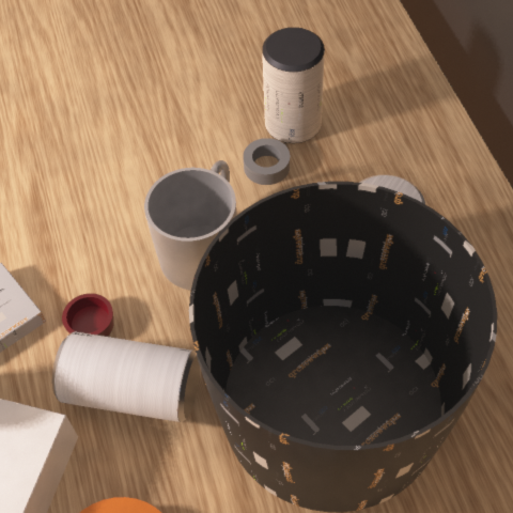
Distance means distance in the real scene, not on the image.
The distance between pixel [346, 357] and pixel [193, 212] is 22.4 cm.
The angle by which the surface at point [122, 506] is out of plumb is 90°.
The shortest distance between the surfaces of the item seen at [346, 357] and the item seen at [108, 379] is 1.9 cm.
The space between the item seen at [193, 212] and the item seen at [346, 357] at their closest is 5.7 cm.
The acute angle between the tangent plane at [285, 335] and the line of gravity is 90°.
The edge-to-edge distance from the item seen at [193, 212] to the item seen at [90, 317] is 6.4 cm.
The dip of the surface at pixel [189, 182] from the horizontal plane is 89°.
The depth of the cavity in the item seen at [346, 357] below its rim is 18.4 cm.
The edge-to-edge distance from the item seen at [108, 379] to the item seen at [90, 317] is 0.7 cm.
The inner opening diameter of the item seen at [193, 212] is 8.1 cm.
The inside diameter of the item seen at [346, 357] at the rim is 22.8 cm.
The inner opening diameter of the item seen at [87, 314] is 4.1 cm.
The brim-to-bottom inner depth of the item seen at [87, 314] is 1.5 cm.
